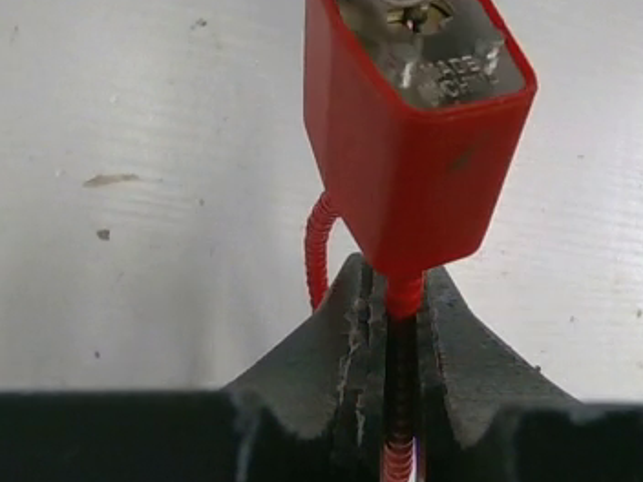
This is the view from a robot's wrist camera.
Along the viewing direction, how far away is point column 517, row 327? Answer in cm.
approx. 25.2 centimetres

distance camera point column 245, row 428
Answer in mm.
approx. 35 millimetres

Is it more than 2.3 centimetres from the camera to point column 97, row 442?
yes

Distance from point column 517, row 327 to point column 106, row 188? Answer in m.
approx. 0.145 metres

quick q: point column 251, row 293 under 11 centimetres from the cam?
no

